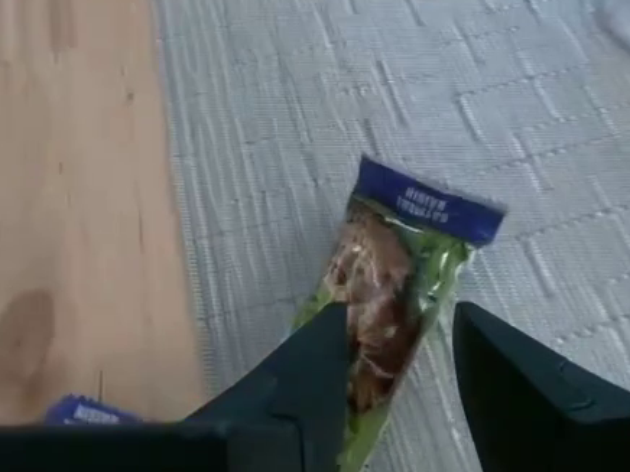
Estimate how far from the lens point (x=624, y=308) is. Report lengths in millimeters.
Answer:
It's roughly 123 millimetres from the lens.
Determine the distance from point (x=269, y=210) to point (x=211, y=272). Report lengths in millimeters.
Answer:
It comes to 25 millimetres.
What's the distance to point (x=426, y=241) from the camera position in millimeters?
Answer:
119 millimetres from the camera.
